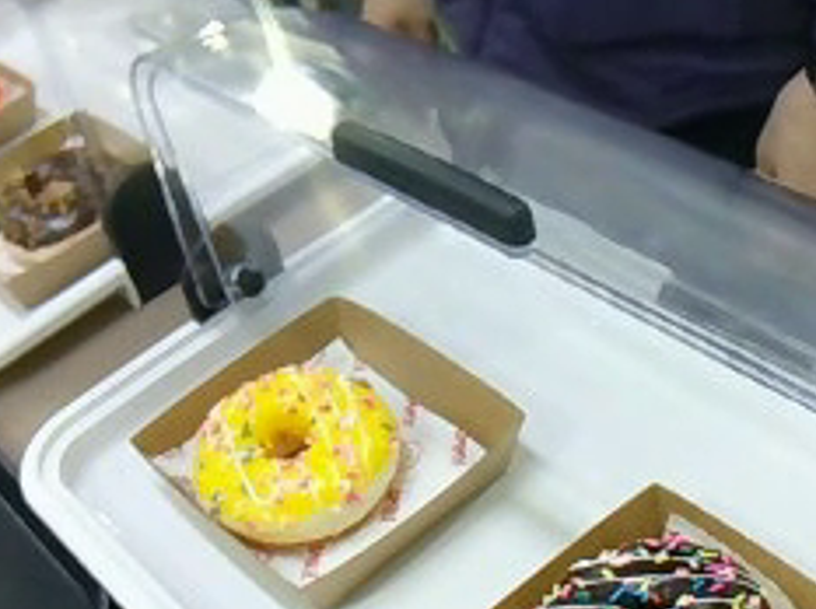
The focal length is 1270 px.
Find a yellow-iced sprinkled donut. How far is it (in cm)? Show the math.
Location: (295, 453)
Edges: (194, 456), (397, 456)
Size in the image = 397 - 194 = 203 px
True size: about 9.4 cm
Distance = focal length * true size / size in the image = 1270 * 9.4 / 203 = 58.8 cm
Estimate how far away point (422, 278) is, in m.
0.677
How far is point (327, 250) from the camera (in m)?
0.675
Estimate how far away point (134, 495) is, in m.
0.589
